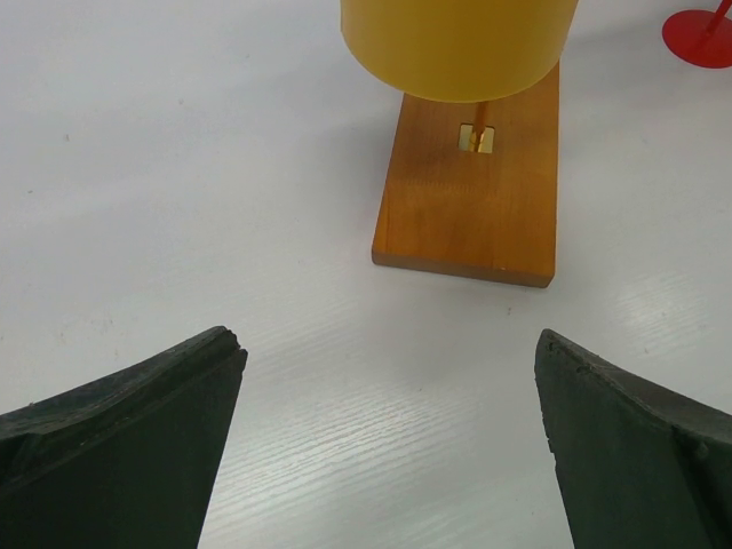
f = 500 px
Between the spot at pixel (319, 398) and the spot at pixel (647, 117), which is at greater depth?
spot at pixel (647, 117)
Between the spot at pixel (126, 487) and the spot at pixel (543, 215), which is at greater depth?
spot at pixel (543, 215)
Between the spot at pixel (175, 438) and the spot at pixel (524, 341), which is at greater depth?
spot at pixel (524, 341)
